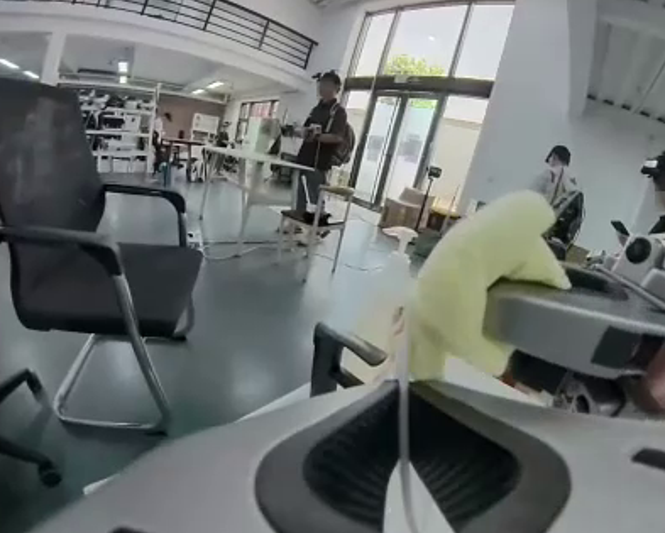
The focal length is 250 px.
**How far off is point (505, 320) from whoever took this picture, in metres? Leave out the unit.**
0.09

**Work out how far point (591, 68) is from the camera's viewpoint. In metres, please. Leave out the unit.**
1.10

**Any idea how far point (200, 51) is from point (320, 330), in metres? Leave out the unit.**
5.83

**Camera-to-point (254, 239) range, in metres? Leave out the unit.**
2.39

**Please determine how far apart point (503, 151) and point (505, 320) are. In metres, please. Leave out the unit.**
3.81

**How far is point (503, 151) from where the picture was taken, in metres? Leave out the unit.**
2.75

**What distance separates point (320, 330) from the camera, in metres? Leave out the unit.**
0.33

